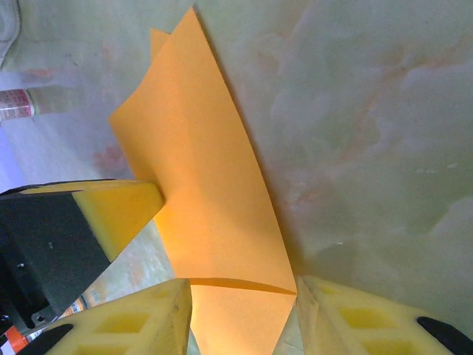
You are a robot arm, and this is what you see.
how far till the fingertips are even with the paper located at (x=179, y=131)
(Unit: cm) About 5.2 centimeters
is the paper located at (x=179, y=131) on the gripper's right side
Yes or no? No
Give the up/down error between the gripper's forward axis and the paper located at (x=179, y=131), measured in the wrist camera view. (Unit: cm) 3.8 centimeters up
